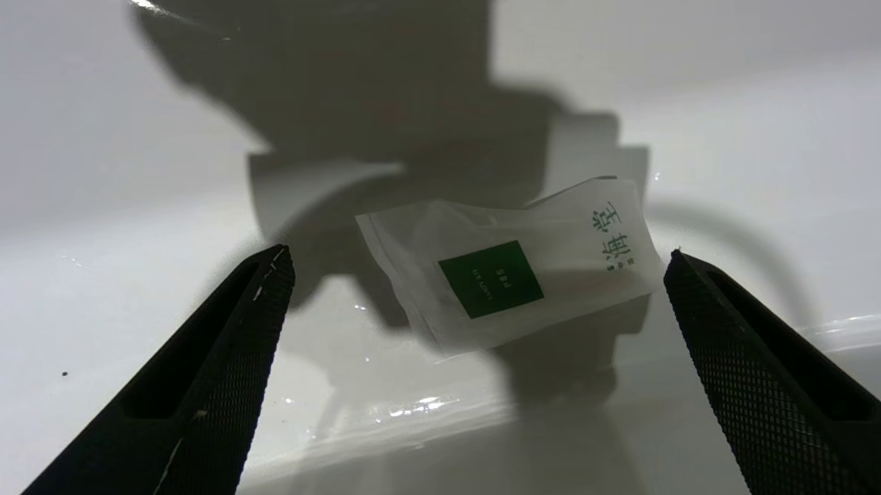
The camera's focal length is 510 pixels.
Prompt: Actual length of the sachet at pixel 510,270, please. No need to be exact. Write numbers in words.
Response: nine centimetres

Prompt: How much distance separates the camera from the sachet at pixel 510,270? No need to be exact. Write numbers in words.
Response: seventeen centimetres

